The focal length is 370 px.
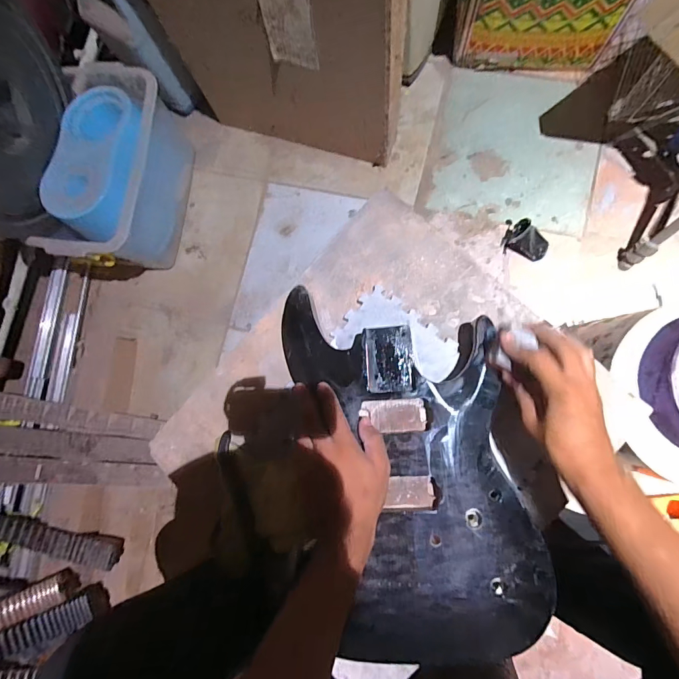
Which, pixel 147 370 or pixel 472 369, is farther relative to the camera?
pixel 147 370

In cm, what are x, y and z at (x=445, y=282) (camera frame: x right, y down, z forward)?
(14.3, -7.7, 50.2)

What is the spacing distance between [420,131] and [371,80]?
0.250 metres

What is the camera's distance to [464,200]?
922 millimetres

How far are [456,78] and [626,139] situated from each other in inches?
16.97

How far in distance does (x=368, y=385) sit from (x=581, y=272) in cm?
72.1

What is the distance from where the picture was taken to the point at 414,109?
0.965m

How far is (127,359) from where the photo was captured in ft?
3.193

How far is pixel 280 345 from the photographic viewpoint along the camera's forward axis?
50.9cm

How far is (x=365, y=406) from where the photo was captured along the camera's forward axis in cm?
45.6

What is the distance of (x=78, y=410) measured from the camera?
0.884 meters

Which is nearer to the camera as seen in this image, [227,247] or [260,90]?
[260,90]

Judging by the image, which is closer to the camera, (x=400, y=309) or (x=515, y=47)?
(x=400, y=309)

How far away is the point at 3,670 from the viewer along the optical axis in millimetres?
810

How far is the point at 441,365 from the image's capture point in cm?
47.9

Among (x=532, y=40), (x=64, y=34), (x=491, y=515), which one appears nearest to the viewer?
(x=491, y=515)

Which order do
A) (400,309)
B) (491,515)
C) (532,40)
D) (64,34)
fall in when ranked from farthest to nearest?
(64,34) > (532,40) > (400,309) > (491,515)

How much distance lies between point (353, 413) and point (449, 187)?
726 millimetres

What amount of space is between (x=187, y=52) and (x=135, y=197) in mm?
335

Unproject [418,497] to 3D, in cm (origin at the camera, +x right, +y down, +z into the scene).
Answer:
(9.2, 18.5, 43.6)

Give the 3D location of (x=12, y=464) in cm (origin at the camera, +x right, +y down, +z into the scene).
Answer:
(-80.2, 30.7, 91.3)

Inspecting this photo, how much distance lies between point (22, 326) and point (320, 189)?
871 millimetres

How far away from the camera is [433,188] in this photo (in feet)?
3.076
